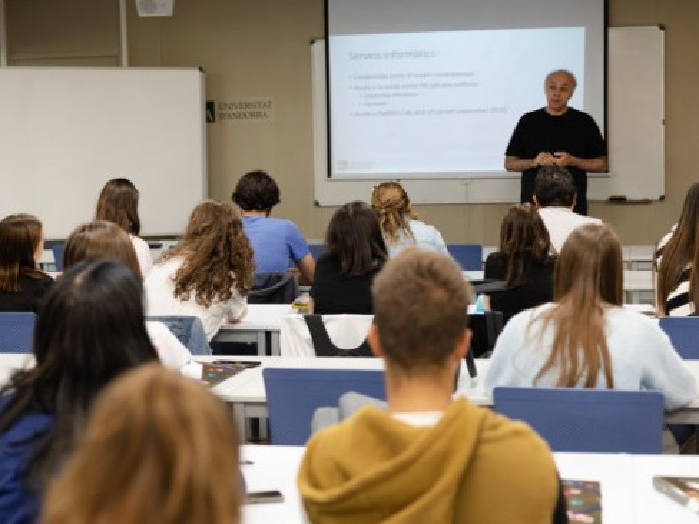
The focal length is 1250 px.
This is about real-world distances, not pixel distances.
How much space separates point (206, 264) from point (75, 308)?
2.93 metres

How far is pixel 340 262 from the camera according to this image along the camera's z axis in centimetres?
494

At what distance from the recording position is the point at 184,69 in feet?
32.1

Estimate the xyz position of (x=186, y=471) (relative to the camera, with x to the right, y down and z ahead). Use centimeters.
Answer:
(-14, 18, 107)

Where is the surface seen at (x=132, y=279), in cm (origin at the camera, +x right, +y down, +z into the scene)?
(-37, 3, 215)

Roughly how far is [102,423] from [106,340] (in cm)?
102

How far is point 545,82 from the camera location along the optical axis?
31.0 ft

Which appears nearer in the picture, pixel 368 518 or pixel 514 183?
pixel 368 518

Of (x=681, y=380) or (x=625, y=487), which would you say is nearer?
(x=625, y=487)

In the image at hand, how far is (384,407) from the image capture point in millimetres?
2182

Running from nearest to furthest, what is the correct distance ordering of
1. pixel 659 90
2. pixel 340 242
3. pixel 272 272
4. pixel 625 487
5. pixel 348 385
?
pixel 625 487
pixel 348 385
pixel 340 242
pixel 272 272
pixel 659 90

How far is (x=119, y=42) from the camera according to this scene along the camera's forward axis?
33.9 ft

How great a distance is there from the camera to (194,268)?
16.5 ft

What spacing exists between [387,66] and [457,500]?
317 inches

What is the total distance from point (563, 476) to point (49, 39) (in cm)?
851

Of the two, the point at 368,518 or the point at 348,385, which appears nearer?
the point at 368,518

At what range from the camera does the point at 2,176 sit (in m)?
9.63

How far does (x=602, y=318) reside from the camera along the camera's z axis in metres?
3.30

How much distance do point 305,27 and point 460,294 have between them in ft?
26.8

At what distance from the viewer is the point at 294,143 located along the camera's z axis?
400 inches

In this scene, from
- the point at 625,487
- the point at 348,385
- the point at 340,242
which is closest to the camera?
the point at 625,487

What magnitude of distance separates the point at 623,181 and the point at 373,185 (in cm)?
193

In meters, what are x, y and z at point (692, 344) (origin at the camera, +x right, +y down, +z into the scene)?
(1.18, 0.28, 4.33)
